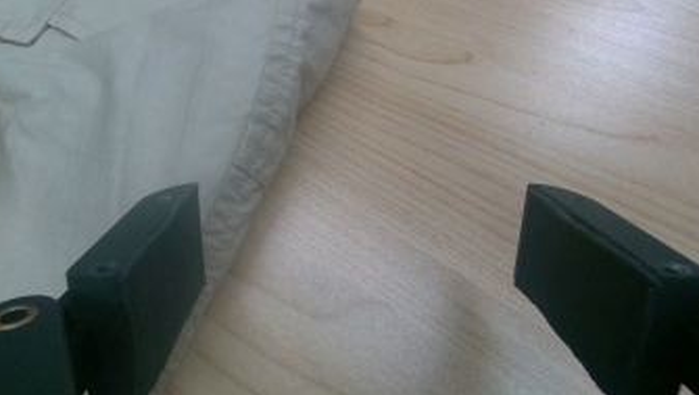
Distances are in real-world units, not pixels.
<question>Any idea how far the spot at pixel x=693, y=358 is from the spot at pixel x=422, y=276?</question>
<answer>6.7 centimetres.</answer>
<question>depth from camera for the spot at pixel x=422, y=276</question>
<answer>12.7 centimetres.</answer>
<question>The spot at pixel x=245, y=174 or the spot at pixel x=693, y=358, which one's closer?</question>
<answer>The spot at pixel x=693, y=358.</answer>
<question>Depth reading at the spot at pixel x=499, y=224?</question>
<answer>13.6 centimetres.</answer>
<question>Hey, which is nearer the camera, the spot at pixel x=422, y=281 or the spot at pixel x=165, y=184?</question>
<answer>The spot at pixel x=165, y=184.</answer>
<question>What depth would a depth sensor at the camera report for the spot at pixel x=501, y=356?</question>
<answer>11.9 centimetres.</answer>
